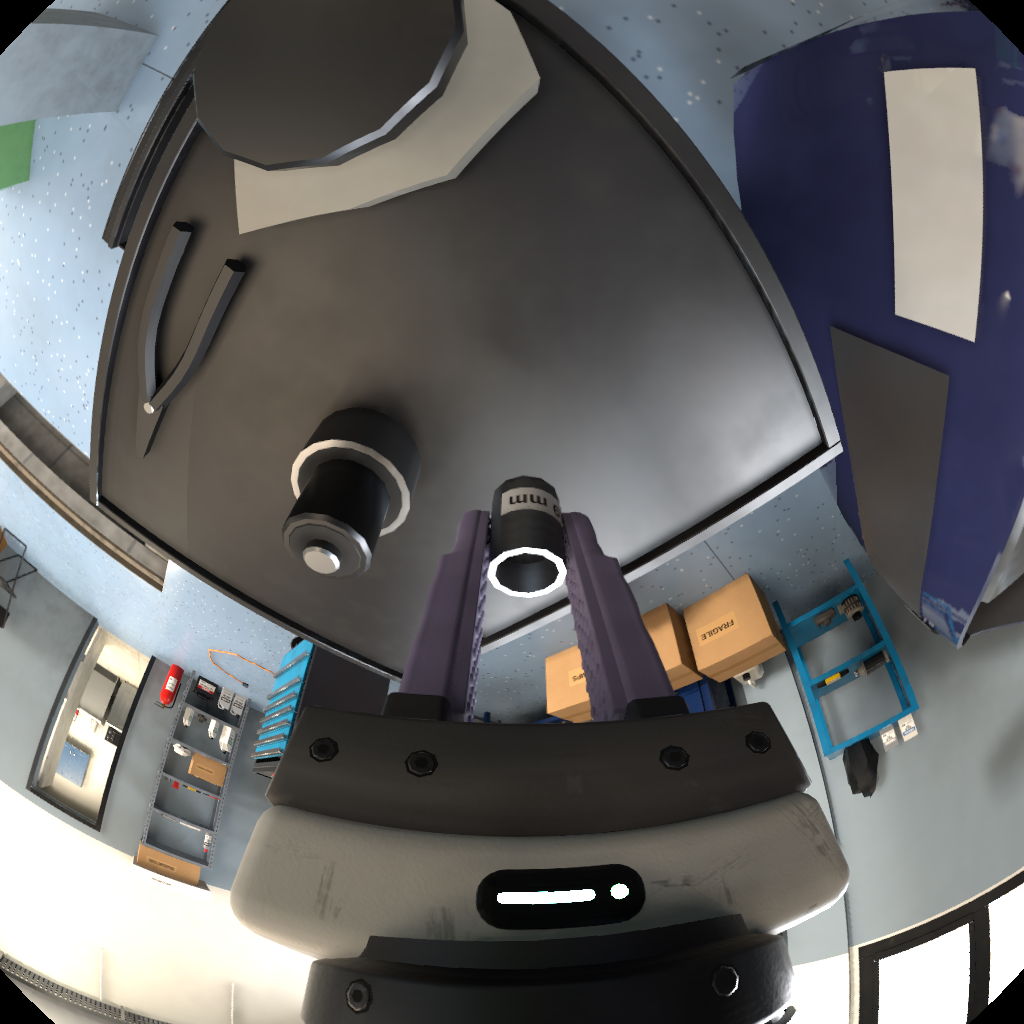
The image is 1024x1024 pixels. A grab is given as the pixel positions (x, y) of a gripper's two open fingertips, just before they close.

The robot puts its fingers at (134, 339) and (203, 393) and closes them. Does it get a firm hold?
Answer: Yes

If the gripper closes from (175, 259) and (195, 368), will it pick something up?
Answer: No

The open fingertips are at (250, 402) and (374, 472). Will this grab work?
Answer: No

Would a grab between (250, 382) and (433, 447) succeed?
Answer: No

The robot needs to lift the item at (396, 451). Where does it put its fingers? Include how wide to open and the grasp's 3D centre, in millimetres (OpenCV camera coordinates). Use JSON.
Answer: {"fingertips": [[283, 478], [399, 540]], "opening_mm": 69, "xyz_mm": [-86, -1, 198]}

